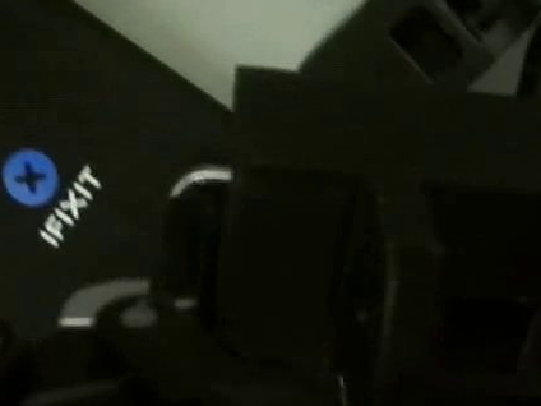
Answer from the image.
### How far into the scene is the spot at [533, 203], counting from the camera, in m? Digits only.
0.125

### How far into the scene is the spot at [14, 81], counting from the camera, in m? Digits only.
0.354

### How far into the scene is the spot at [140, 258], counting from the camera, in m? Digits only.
0.364

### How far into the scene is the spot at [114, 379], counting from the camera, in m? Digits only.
0.114

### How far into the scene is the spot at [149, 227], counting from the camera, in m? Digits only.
0.360

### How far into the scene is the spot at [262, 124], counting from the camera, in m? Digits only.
0.134

